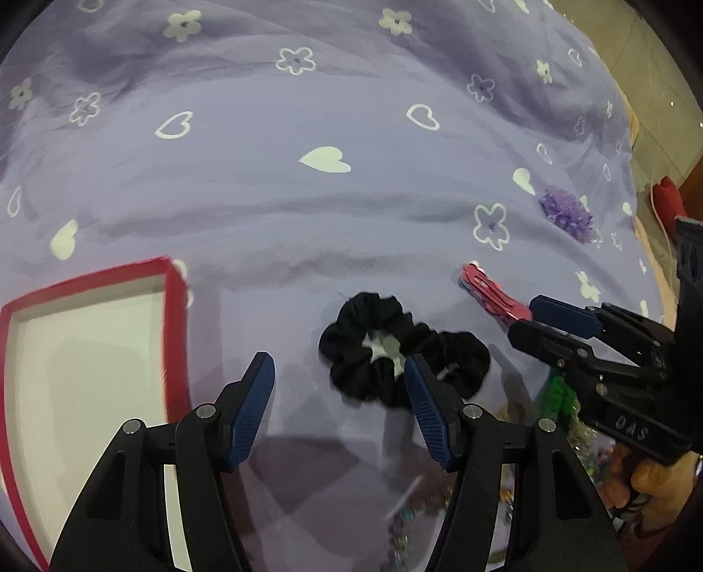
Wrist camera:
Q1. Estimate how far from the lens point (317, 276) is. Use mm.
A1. 154 mm

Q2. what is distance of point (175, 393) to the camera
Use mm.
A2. 103 mm

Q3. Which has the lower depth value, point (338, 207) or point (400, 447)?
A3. point (400, 447)

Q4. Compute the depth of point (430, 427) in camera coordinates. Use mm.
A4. 79 mm

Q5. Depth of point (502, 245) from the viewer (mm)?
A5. 188 mm

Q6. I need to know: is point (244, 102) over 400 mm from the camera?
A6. no

